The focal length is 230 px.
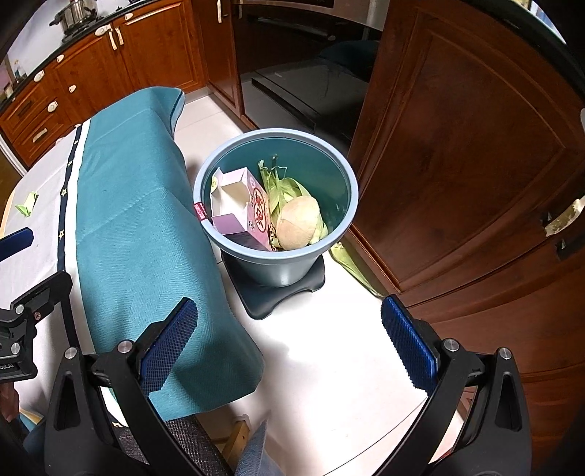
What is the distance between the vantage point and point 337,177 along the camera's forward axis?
348 mm

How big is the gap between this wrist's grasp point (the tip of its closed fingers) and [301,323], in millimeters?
548

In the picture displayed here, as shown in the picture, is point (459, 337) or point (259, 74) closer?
point (459, 337)

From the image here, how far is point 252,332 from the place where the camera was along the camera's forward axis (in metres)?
0.613

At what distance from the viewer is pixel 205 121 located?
1024 mm

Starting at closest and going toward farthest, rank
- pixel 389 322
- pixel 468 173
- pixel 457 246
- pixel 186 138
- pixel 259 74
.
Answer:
pixel 389 322 < pixel 468 173 < pixel 457 246 < pixel 259 74 < pixel 186 138

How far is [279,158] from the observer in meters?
0.394

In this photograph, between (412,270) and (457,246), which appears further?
(412,270)

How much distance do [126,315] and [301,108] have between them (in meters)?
0.558

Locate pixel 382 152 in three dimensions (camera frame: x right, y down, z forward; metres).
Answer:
(0.172, -0.153, 0.371)

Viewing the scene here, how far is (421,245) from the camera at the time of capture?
40.0 cm

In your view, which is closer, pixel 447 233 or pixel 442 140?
pixel 442 140

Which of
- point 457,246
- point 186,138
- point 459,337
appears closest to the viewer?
point 457,246

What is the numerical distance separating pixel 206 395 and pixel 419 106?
0.428 meters

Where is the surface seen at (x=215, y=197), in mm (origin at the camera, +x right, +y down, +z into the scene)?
(-103, -54, 299)

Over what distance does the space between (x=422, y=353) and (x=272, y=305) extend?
22.01 inches

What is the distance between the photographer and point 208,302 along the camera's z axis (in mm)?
191

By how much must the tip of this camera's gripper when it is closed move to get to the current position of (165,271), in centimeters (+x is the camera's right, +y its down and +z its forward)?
(-11.8, -0.3, 5.9)

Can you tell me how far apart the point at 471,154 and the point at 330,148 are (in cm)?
22.1

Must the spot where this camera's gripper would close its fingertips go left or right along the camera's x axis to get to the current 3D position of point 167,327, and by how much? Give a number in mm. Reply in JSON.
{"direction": "left", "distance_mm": 52}

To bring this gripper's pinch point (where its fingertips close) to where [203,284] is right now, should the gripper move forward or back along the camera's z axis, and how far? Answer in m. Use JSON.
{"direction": "forward", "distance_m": 0.072}

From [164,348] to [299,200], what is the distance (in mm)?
322

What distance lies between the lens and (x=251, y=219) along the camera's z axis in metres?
0.316

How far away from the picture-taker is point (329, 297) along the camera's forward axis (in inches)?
26.20

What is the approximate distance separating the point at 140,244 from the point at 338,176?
29.3 centimetres

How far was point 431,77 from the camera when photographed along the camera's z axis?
0.201 metres

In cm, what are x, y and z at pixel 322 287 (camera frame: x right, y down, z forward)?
(10.2, 16.1, 67.8)
